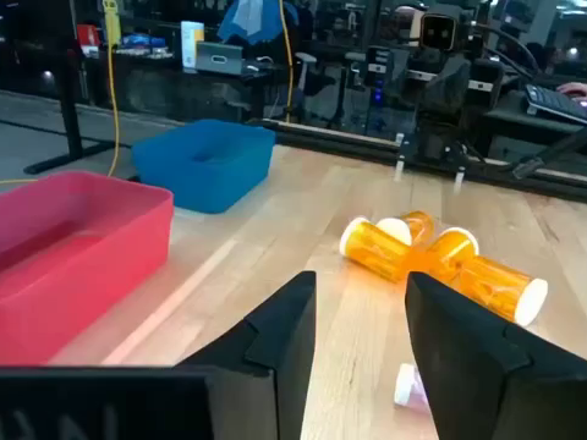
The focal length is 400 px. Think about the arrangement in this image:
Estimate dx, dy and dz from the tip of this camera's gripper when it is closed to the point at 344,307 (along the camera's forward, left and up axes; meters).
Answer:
(0.257, -0.029, -0.061)

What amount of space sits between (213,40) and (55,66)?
0.920 metres

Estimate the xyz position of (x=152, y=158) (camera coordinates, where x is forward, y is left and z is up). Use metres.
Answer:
(0.496, 0.170, 0.075)

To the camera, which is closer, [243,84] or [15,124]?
[243,84]

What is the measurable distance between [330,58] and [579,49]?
5.542ft

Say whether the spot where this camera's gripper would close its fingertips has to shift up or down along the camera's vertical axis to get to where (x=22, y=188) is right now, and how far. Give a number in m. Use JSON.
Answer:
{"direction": "up", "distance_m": 0.048}

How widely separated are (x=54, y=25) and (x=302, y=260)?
244.3 cm

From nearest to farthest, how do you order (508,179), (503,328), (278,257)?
1. (503,328)
2. (278,257)
3. (508,179)

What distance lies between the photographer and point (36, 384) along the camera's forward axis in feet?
0.121

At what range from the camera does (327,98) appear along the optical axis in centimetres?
296.7

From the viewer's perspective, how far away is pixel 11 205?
1.179ft

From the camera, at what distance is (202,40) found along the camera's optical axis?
2.031m

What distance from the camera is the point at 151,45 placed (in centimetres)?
223.0

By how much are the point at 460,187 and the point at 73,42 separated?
2.290 m

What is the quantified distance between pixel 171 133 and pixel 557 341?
51.8 cm

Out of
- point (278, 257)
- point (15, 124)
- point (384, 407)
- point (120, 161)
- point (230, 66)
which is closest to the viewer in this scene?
point (384, 407)

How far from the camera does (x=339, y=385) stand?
0.285 meters

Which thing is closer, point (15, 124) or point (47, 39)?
point (47, 39)

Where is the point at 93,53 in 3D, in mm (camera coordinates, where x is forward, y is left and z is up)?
(2223, 1071, 899)

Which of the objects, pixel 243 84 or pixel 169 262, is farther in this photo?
pixel 243 84

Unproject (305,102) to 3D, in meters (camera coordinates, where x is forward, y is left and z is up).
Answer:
(3.030, -0.095, 0.897)

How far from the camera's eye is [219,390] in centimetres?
3.9

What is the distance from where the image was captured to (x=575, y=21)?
2.475 meters

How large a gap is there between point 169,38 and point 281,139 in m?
1.817

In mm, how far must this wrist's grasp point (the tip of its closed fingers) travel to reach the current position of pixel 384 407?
201

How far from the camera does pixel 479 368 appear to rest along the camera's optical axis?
0.062 meters

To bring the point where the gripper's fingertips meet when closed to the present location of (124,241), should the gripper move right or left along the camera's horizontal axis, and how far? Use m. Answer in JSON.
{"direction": "left", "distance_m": 0.153}
